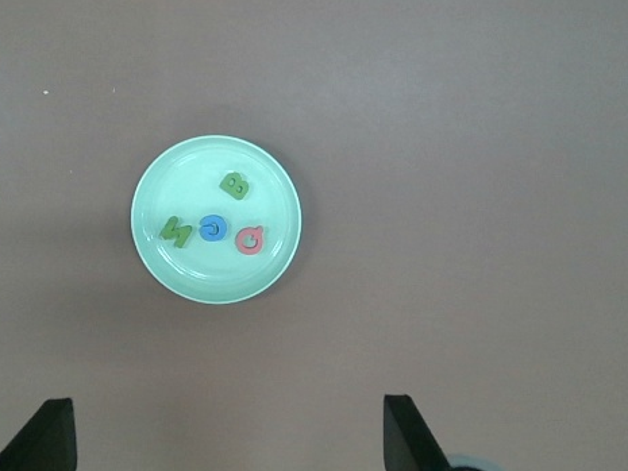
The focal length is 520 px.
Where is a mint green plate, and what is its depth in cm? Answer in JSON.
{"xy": [216, 219], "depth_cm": 62.4}
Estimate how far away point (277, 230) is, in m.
0.624
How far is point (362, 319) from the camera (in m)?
0.641
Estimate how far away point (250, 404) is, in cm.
66.0
